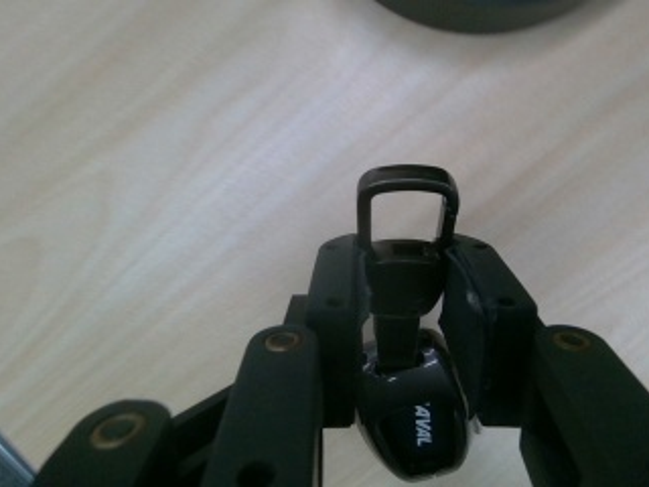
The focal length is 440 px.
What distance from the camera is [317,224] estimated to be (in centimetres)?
18.4

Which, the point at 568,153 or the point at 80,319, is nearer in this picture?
the point at 568,153

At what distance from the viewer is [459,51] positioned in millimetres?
171

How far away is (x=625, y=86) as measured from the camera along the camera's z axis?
0.167 m

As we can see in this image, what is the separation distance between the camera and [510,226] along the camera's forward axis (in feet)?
0.581

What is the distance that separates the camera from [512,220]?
17.7cm

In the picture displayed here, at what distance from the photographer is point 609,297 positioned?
0.176 meters

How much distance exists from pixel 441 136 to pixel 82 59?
5.86 inches

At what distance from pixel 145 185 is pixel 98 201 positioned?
21 mm

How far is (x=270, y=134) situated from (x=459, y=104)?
7.7cm

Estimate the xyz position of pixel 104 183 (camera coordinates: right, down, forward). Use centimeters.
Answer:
(-9.1, -2.5, 19.1)

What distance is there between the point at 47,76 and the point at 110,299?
0.095 m

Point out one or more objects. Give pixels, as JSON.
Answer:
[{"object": "fob", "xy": [410, 431]}]

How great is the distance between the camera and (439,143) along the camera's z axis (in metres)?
0.176

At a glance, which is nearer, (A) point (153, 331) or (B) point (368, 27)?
(B) point (368, 27)

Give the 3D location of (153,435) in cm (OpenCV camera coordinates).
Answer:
(-2.1, 2.4, 5.7)

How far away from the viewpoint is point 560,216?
0.175 meters
